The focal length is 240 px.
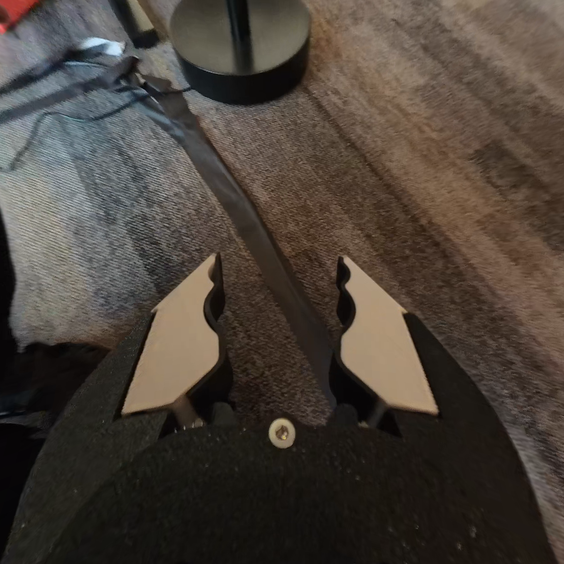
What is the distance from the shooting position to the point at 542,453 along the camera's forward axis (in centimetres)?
43.4

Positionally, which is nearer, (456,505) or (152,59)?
(456,505)

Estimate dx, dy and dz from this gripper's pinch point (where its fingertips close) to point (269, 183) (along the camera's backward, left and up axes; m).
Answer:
(-0.429, 0.031, 0.227)

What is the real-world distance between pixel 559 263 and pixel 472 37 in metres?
0.724

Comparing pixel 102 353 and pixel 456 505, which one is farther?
pixel 102 353

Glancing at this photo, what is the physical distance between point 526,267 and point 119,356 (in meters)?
0.751

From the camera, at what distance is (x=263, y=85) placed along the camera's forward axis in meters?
0.603

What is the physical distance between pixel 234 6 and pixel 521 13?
2.958 ft

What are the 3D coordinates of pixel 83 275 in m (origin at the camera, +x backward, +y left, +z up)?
(-0.520, 0.437, 0.015)

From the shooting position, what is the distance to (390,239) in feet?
1.785

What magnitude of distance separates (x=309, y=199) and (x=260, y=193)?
0.119 m

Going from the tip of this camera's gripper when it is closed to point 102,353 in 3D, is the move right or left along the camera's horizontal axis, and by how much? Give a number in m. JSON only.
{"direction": "left", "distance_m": 0.354}

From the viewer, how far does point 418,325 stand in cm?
8.6

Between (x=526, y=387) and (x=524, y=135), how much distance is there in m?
0.630

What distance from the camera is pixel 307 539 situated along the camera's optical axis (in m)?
0.039

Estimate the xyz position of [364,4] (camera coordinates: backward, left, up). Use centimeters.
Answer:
(-75.3, -26.1, 88.1)

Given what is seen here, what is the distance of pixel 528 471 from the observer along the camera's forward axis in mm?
427

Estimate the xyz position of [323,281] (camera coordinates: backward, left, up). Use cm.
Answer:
(-51.7, -9.1, 0.0)

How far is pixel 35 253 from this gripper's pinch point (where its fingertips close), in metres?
0.674

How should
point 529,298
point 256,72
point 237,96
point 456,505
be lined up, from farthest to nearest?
point 237,96 > point 256,72 > point 529,298 > point 456,505

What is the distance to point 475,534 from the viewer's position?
39mm

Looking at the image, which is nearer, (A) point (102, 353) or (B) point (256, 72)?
(A) point (102, 353)

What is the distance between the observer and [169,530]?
1.54 inches

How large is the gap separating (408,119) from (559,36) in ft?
1.947

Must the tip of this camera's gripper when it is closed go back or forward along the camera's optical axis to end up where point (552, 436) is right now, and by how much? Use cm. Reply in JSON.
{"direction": "forward", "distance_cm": 28.9}

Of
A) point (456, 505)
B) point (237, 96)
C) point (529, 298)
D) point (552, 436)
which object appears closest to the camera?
point (456, 505)

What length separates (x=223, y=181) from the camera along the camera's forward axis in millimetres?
582
